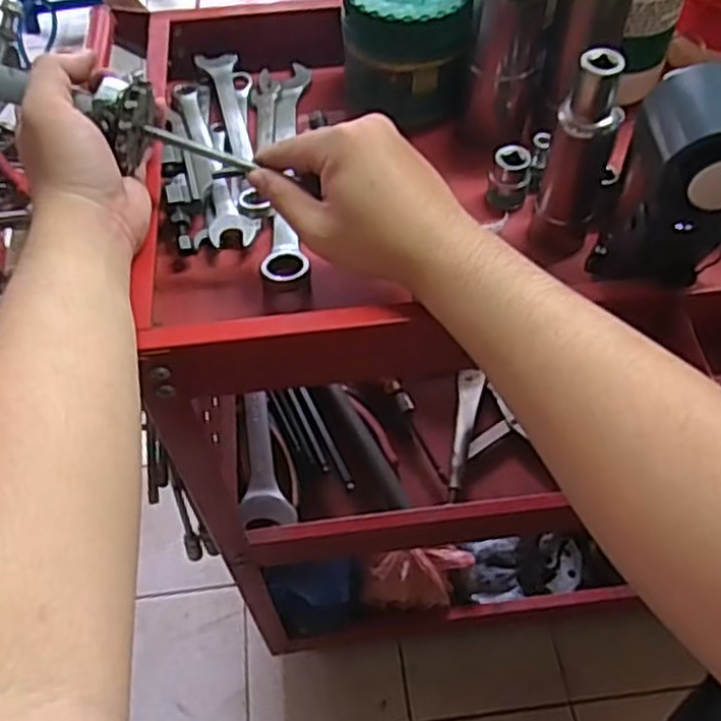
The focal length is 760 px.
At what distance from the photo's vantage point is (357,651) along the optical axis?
1023mm

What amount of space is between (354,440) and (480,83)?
1.170 ft

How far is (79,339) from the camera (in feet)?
1.166

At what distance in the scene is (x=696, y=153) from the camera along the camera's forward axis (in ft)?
1.197

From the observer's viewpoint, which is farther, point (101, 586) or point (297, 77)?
point (297, 77)

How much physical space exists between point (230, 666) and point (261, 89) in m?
0.748

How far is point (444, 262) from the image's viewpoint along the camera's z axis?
402 millimetres

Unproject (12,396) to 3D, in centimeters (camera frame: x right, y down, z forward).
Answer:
(-14.4, 1.5, 31.4)

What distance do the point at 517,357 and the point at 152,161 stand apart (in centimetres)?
29.4

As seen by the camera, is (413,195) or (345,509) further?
(345,509)

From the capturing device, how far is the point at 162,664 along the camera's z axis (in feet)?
3.381

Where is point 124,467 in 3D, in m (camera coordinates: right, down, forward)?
(-0.104, 0.047, 0.336)

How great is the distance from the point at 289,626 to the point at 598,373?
2.218 ft

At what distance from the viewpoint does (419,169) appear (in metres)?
0.433

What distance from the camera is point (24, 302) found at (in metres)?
0.362

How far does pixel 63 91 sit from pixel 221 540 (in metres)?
0.385

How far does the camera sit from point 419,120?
2.002ft

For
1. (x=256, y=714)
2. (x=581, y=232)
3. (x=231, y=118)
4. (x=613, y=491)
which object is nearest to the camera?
(x=613, y=491)

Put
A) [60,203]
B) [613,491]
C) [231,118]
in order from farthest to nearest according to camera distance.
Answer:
[231,118] > [60,203] > [613,491]

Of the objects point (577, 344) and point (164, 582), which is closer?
point (577, 344)

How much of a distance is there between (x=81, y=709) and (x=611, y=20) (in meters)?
0.521

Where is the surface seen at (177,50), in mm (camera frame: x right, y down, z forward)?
(-163, -277, 662)

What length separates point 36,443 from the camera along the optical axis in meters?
0.299
